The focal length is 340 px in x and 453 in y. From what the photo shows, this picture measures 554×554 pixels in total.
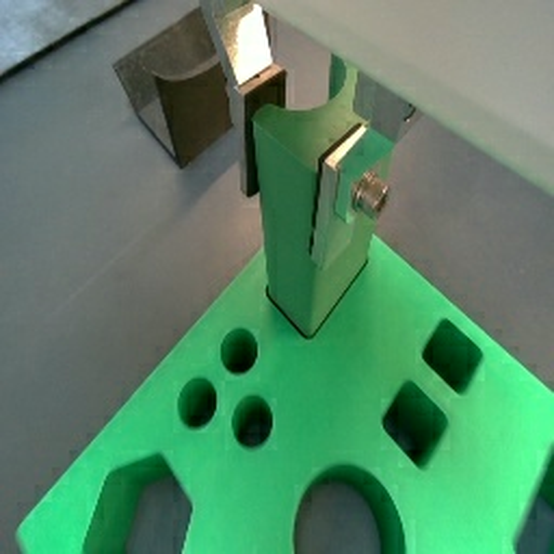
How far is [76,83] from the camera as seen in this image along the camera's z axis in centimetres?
37.9

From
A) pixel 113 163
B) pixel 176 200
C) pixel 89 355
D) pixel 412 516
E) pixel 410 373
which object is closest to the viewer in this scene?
pixel 412 516

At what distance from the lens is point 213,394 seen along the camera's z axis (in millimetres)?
205

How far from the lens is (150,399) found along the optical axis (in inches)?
7.38

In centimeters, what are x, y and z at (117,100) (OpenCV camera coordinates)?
(-16.6, -14.6, 36.5)

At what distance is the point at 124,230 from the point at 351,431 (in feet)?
0.75

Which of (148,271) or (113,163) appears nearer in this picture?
(148,271)

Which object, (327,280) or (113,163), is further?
(113,163)

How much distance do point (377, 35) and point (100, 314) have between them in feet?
0.84

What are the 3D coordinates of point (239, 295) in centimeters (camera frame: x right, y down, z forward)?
(-1.9, 0.7, 21.1)

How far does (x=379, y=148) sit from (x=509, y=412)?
0.477 ft

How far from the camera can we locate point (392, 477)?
0.17 meters

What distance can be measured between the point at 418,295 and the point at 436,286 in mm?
69

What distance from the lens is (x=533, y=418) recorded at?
6.95 inches

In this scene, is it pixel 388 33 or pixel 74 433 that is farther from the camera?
pixel 74 433

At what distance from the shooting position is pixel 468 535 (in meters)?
0.16

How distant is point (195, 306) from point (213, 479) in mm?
116

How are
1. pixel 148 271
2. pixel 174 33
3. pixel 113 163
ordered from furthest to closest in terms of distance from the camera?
pixel 174 33 > pixel 113 163 > pixel 148 271

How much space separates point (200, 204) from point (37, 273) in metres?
0.14

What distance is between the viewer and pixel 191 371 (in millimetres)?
193

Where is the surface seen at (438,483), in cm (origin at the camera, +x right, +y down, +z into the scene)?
(8.3, 7.6, 16.6)

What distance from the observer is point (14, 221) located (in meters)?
0.30

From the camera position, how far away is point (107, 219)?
0.990 ft
